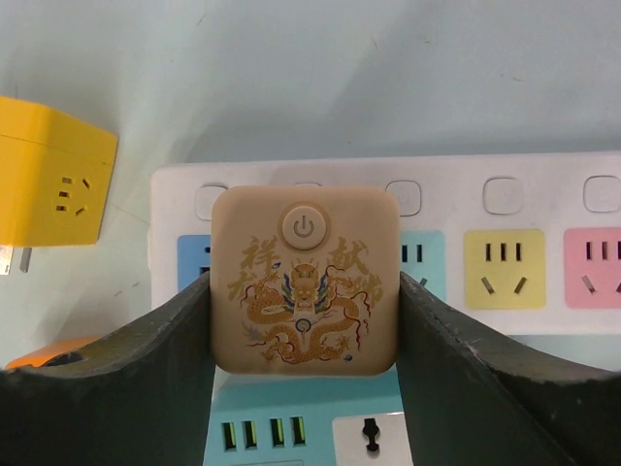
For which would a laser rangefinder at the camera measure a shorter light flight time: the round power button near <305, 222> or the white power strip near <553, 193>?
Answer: the round power button
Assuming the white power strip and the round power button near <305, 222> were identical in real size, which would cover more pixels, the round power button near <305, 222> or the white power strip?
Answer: the round power button
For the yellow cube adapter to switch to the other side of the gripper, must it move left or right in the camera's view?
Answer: right
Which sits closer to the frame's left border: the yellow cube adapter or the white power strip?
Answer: the yellow cube adapter
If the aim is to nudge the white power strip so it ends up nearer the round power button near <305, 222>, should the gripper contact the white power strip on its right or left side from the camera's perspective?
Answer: right
